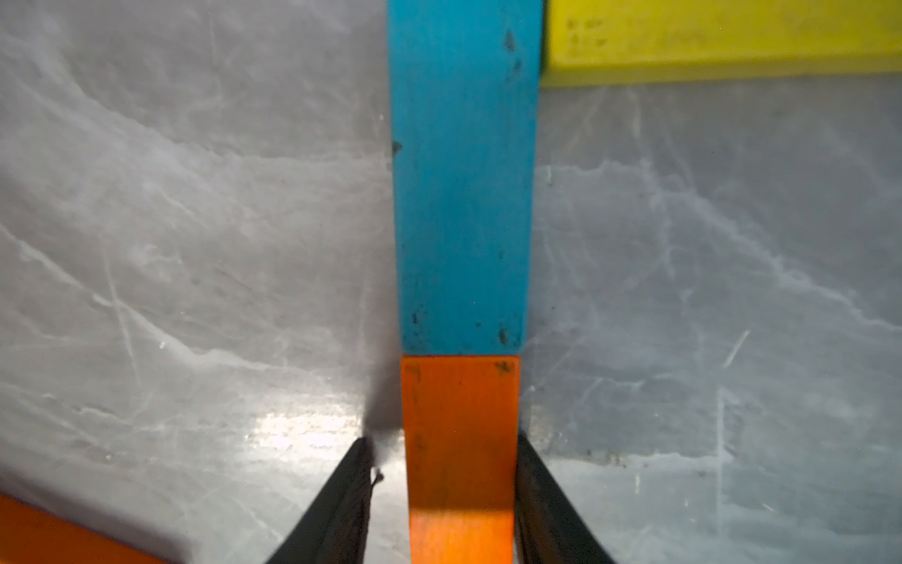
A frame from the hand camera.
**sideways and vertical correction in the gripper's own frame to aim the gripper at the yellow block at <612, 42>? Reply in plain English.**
The sideways and vertical offset from the gripper's axis to the yellow block at <612, 42> is 3.2 centimeters to the right and 9.8 centimeters up.

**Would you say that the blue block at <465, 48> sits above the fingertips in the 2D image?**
Yep.

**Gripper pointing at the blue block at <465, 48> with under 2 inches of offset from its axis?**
nope

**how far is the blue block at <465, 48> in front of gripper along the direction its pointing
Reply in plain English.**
The remaining forward travel before the fingers are even with the blue block at <465, 48> is 1.0 centimeters.

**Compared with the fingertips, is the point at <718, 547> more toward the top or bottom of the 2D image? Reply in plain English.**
The point at <718, 547> is nearer the bottom of the 2D image than the fingertips.

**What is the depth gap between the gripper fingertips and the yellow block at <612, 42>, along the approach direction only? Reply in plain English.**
Along the tool axis, the yellow block at <612, 42> sits beyond the tool tip by 1.0 centimeters.

